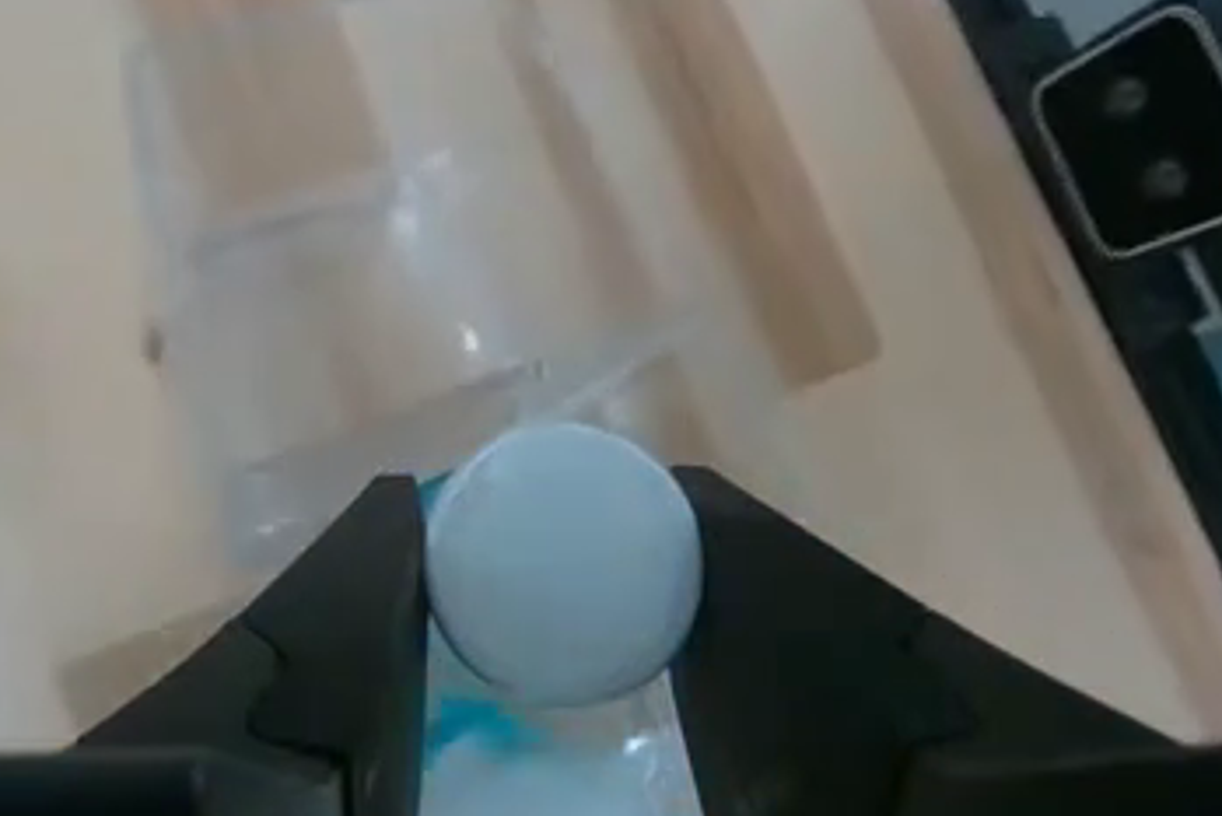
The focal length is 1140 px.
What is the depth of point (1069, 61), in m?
0.239
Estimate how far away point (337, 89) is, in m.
0.235
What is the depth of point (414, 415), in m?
0.221
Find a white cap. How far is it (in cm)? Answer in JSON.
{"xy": [561, 520], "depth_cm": 9.0}
